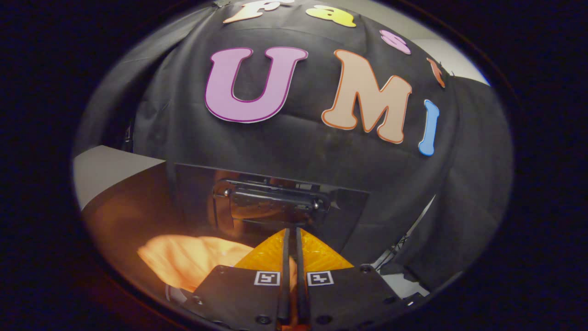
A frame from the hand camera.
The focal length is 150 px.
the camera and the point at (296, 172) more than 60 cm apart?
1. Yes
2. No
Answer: 2
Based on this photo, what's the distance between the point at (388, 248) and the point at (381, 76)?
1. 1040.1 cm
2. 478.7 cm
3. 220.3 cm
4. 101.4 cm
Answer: 4
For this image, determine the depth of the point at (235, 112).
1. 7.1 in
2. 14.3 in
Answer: 2
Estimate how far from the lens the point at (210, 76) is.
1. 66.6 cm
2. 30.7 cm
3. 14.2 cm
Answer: 2
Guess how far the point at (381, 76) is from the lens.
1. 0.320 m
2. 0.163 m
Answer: 1
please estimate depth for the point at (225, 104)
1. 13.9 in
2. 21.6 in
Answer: 1
